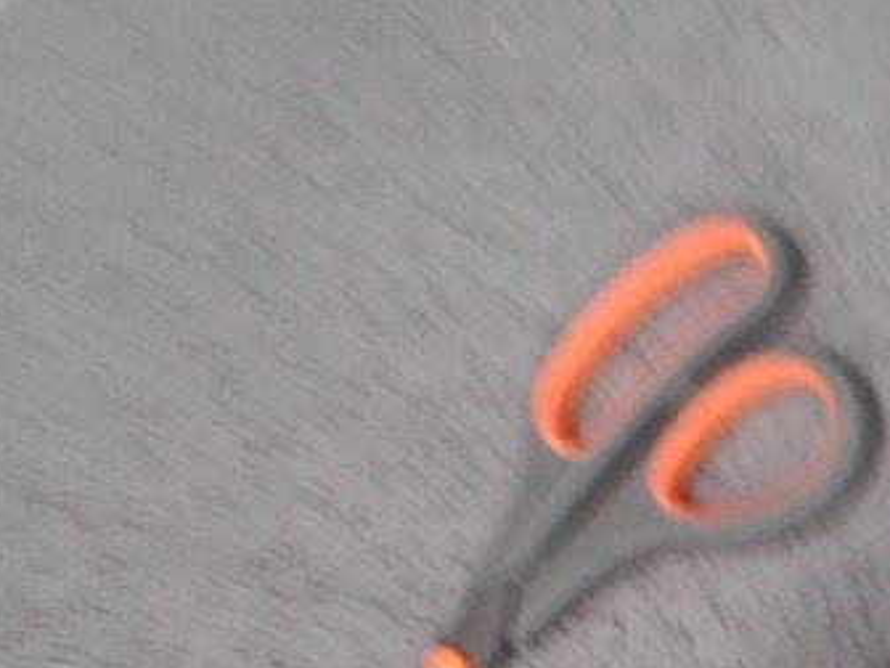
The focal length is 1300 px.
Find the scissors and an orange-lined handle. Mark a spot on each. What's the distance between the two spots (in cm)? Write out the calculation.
Scissors: pixel (610, 494), depth ≈ 28.9 cm
Orange-lined handle: pixel (708, 242), depth ≈ 27.8 cm
Difference across the image ≈ 5.8 cm
Depth difference = 28.9 − 27.8 = 1.1 cm
Straight-line distance = √(difference across the image² + depth difference²) = √(5.8² + 1.1²) = 5.9 cm
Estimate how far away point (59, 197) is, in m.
0.418
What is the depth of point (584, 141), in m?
0.318
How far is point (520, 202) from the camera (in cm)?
32.3
